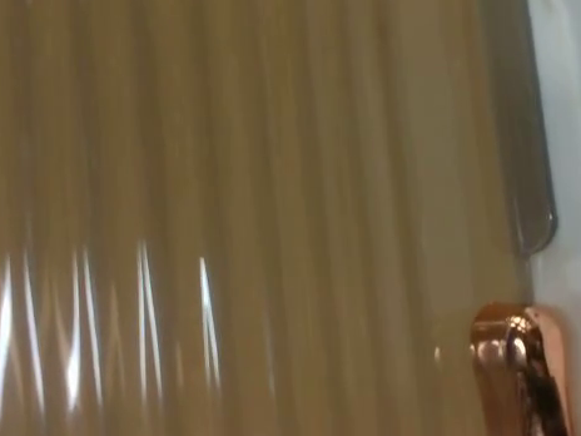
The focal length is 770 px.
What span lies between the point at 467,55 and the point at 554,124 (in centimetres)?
2.2

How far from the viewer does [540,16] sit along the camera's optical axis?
13.6 centimetres

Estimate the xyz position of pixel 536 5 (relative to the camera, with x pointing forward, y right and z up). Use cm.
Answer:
(13.6, 4.4, 3.8)

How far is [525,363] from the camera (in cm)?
12.3

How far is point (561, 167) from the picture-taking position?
13.2 cm

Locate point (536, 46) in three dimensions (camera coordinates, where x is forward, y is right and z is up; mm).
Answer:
(136, 44, 31)

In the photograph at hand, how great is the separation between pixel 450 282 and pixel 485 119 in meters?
0.032

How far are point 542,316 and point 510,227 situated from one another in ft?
0.061

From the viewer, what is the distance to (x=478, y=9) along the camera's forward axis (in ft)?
0.473

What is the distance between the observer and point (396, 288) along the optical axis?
0.129 metres

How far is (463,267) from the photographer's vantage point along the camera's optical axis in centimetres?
13.2

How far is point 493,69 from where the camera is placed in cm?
14.3

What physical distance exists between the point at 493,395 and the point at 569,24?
6.5 centimetres

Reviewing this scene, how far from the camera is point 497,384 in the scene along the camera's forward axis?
0.412ft

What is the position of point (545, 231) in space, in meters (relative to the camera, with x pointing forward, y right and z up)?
(0.134, 0.045, -0.002)

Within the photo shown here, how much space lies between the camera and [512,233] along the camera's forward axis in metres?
0.137
